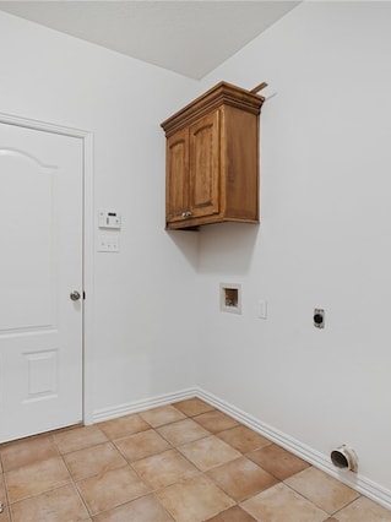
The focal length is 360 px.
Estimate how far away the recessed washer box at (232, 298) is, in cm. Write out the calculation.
Endpoints: (230, 283), (230, 313)
True size ~ 21.8 cm
Apparent size = 313 - 283 = 30 px
Distance from the camera = focal length * true size / apparent size = 360 * 21.8 / 30 = 261.6 cm
